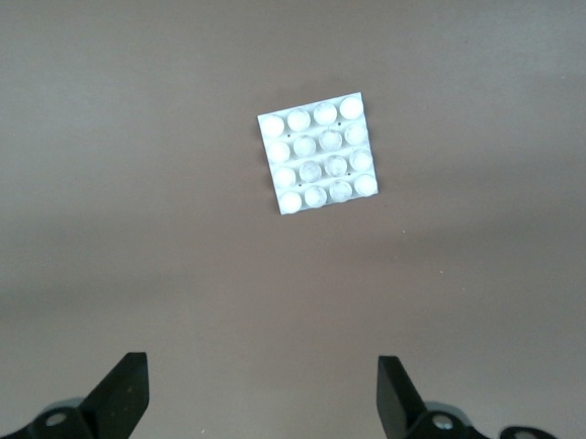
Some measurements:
Input: In this picture, how far from the camera is point (161, 286)?
Output: 533 mm.
Input: What depth does the camera see point (197, 225) at?
Output: 512 mm.
Input: How far is point (320, 321) from where the picture was taken?
Output: 548 mm.
Input: Need to know the nearer one: point (65, 372) or point (535, 102).
Output: Point (535, 102).
Input: Guess how far point (158, 217) is from the lens.
Output: 509 mm.
